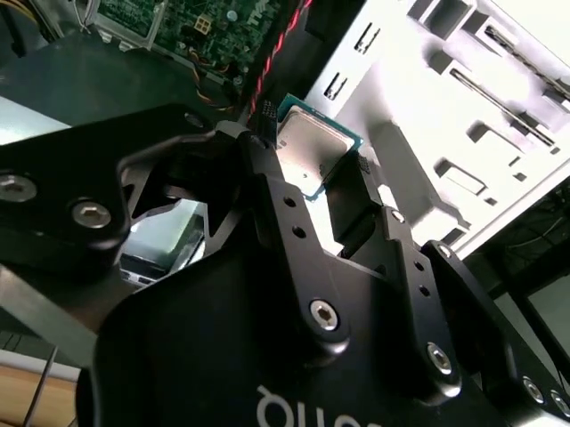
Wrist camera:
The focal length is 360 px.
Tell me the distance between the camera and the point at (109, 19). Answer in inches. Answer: 10.3
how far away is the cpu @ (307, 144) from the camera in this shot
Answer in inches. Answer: 5.9
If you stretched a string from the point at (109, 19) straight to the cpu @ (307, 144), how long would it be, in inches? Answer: 8.4
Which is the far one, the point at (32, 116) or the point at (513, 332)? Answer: point at (32, 116)
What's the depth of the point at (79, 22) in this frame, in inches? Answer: 11.0
